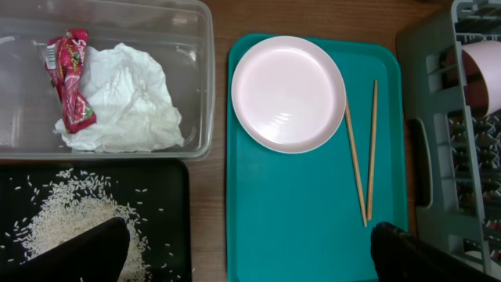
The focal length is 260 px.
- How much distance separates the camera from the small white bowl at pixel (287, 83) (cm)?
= 41.5
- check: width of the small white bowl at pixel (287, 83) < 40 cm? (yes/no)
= Yes.
